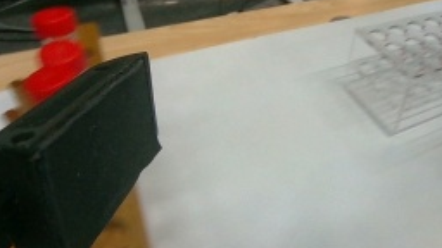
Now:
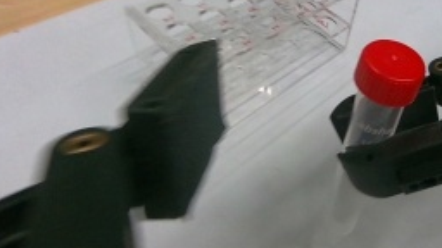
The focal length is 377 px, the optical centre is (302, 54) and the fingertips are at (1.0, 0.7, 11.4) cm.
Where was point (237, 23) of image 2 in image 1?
[433, 50]
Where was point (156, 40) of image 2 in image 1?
[379, 51]
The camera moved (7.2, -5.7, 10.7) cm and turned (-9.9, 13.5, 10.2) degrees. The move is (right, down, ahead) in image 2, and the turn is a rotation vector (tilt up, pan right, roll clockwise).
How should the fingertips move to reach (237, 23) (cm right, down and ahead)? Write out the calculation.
Same point in image 1: (433, 50)
Lens distortion: small
Corrected for the turn = (433, 50) rotated by (9.9, -13.5, -10.2) degrees = (333, -29)
Shift in x = 333 - 237 = 96 px
Pixels from centre = 333 - 302 = 31 px
Depth = (focal length * move right - pixels from centre * move ahead) / shift = (377 * 7.2 - 31 * 10.7) / 96 = (2714.4 - 331.7) / 96 = 2382.7 / 96 = 24.8 cm
Right of the camera = (x - centre x) * depth / focal length = (237 - 302) * 24.8 / 377 = -4.3 cm
Down from the camera = (y - centre y) * depth / focal length = (23 - 54) * 24.8 / 377 = -2.0 cm
Offset = (right, down, depth) - fingertips = (-4.3, -2.0, 24.8) - (1.0, 0.7, 11.4) = (-5.3, -2.7, 13.4) cm
Between the fingers? no
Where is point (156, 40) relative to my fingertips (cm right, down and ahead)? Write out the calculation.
Same point in image 1: (379, 51)
Lens distortion: small
Corrected for the turn = (379, 51) rotated by (9.9, -13.5, -10.2) degrees = (282, -20)
Shift in x = 282 - 156 = 126 px
Pixels from centre = 282 - 302 = -20 px
Depth = (focal length * move right - pixels from centre * move ahead) / shift = (377 * 7.2 - (-20) * 10.7) / 126 = (2714.4 - (-214)) / 126 = 2928.4 / 126 = 23.2 cm
Right of the camera = (x - centre x) * depth / focal length = (156 - 302) * 23.2 / 377 = -9.0 cm
Down from the camera = (y - centre y) * depth / focal length = (40 - 54) * 23.2 / 377 = -0.9 cm
Offset = (right, down, depth) - fingertips = (-9.0, -0.9, 23.2) - (1.0, 0.7, 11.4) = (-10.0, -1.6, 11.8) cm
Between the fingers? no
